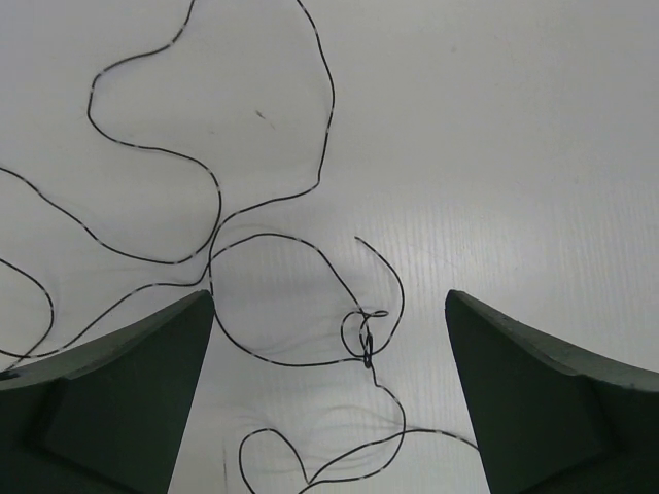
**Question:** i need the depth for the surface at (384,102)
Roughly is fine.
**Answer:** 27 cm

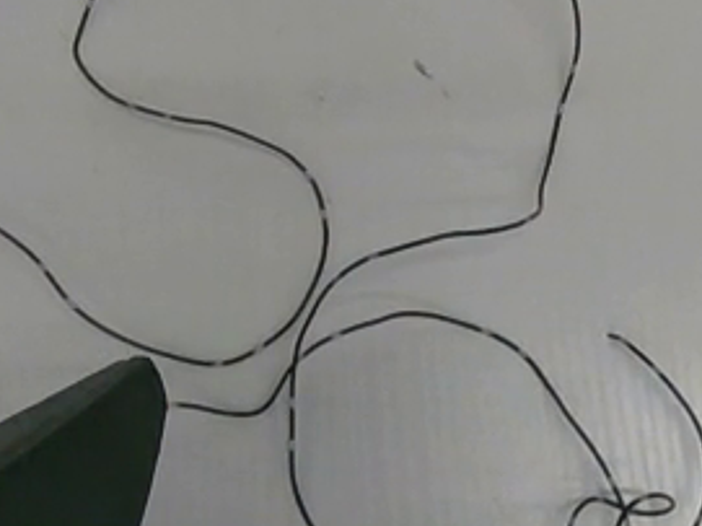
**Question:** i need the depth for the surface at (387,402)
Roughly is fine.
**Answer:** 30 cm

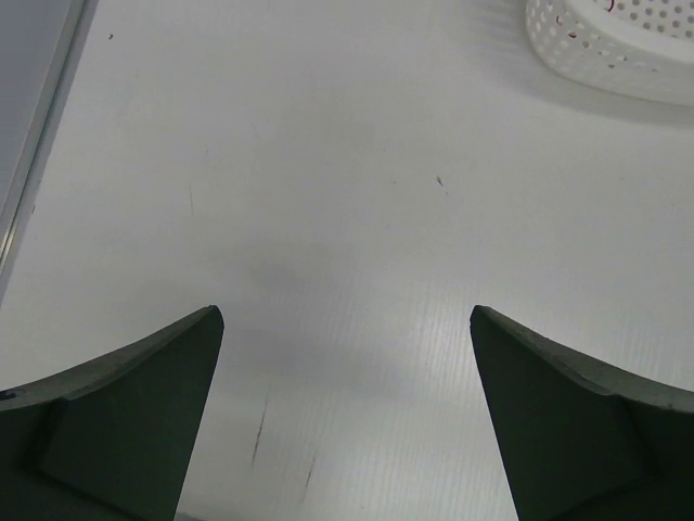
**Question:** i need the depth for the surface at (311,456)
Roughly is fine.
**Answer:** 30 cm

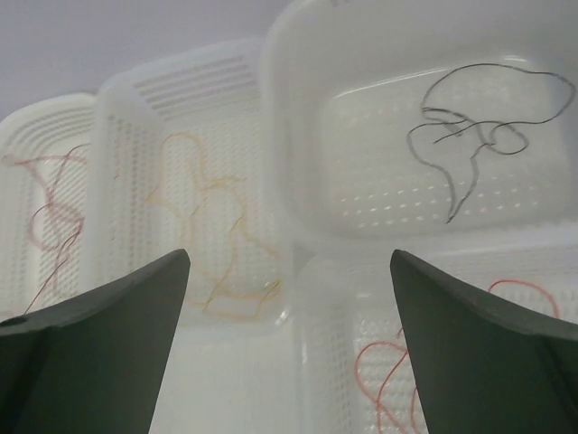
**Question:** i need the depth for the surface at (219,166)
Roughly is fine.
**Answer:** 53 cm

